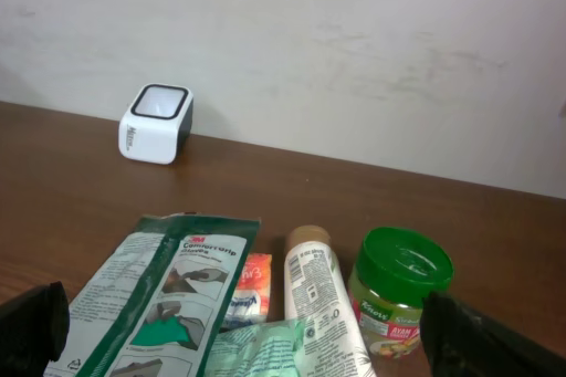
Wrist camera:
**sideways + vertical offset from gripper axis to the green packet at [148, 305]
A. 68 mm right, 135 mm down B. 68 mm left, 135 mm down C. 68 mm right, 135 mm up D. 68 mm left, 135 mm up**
B

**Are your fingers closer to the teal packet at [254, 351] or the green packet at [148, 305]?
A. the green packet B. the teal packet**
B

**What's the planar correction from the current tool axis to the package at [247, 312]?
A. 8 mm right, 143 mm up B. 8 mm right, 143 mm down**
B

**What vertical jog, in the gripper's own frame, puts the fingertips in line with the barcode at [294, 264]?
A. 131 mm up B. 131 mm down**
B

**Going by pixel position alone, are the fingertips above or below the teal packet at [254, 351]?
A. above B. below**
A

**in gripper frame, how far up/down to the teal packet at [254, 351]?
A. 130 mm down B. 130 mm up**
A

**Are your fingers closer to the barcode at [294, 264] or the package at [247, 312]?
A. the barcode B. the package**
B

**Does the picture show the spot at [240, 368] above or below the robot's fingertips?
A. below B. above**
A

